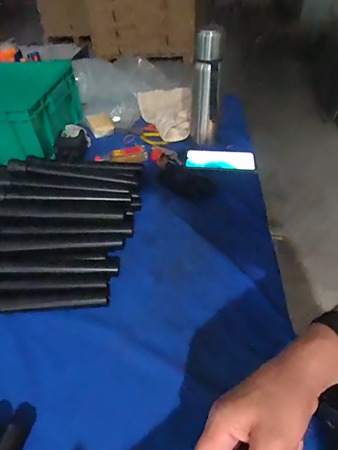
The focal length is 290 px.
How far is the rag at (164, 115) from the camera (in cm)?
78.8
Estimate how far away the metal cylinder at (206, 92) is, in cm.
67.0
